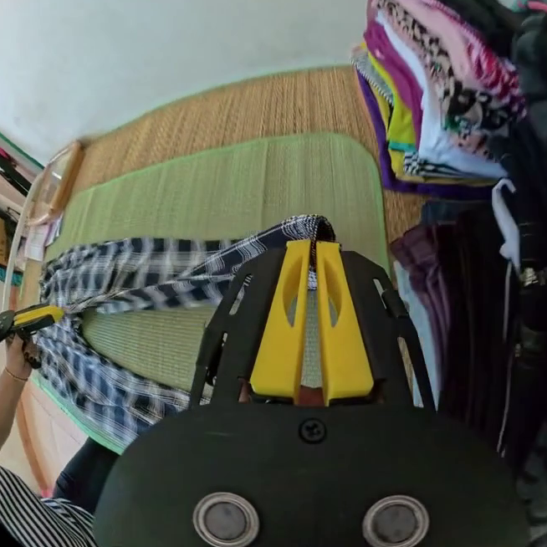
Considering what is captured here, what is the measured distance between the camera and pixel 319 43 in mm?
356

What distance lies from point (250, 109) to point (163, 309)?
0.44 metres

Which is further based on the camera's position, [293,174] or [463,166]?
[293,174]

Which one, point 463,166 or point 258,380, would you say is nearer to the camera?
point 258,380

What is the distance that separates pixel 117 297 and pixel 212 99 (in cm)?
50.4

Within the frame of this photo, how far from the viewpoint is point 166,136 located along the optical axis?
0.51 metres

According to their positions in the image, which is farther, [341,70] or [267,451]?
[341,70]

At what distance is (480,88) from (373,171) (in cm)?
23.7

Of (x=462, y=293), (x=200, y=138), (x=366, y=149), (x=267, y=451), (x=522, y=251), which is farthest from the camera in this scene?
(x=200, y=138)

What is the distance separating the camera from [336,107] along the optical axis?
0.38m

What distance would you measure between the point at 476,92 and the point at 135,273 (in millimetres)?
564

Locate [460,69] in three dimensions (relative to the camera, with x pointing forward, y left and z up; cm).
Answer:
(9.5, -13.6, 15.6)

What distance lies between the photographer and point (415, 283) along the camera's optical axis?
0.21 m

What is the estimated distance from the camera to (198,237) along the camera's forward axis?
1.327ft

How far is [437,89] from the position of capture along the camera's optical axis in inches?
5.62

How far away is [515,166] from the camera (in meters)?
0.09

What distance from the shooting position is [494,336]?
121mm

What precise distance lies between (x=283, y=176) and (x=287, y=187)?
0.082 feet

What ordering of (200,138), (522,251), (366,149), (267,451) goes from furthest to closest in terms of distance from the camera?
(200,138) > (366,149) > (522,251) > (267,451)

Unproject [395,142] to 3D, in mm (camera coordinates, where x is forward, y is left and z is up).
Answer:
(229, -143, 158)

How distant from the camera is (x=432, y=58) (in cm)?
13.2

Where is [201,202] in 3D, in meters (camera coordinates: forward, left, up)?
(0.420, 0.136, 0.128)

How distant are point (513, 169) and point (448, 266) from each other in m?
0.11
